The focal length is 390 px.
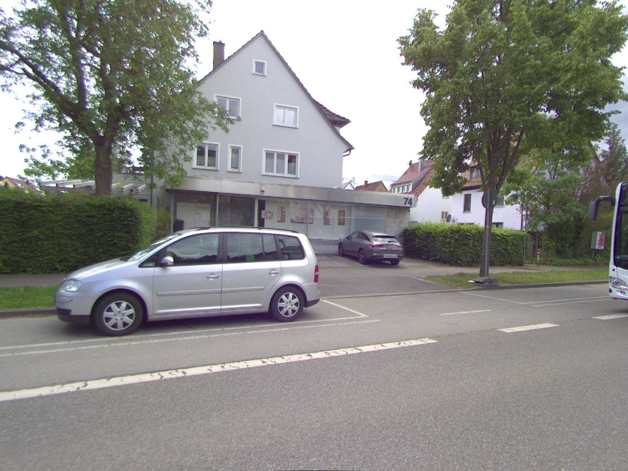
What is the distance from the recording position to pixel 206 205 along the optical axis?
2095 cm

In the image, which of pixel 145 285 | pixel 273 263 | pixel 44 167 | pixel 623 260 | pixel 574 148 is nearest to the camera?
pixel 145 285

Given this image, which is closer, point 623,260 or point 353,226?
point 623,260

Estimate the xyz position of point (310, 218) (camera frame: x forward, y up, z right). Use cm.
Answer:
(2112, 89, -18)

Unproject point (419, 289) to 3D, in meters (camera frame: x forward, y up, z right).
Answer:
(10.93, -1.48, 3.01)

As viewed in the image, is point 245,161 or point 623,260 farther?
point 245,161

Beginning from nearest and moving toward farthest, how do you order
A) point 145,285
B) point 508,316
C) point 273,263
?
point 145,285, point 273,263, point 508,316

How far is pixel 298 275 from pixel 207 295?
1.62 meters

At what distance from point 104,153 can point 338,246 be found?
36.6ft

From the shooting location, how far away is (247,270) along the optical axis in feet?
21.3

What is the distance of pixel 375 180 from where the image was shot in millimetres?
66959

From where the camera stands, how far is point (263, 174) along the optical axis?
21974mm

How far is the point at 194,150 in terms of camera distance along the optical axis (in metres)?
20.8

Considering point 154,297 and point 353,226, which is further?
point 353,226

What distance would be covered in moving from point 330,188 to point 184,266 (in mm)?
15063

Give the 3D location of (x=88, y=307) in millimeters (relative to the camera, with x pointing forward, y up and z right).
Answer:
(5528, -974, -3192)

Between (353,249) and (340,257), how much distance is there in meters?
1.02

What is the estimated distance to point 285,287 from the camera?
22.4ft

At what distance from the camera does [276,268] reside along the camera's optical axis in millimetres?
6740

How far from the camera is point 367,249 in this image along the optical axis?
16.7 m

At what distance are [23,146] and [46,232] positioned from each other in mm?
19482

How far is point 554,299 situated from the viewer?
32.8 ft

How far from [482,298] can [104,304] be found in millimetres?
8363
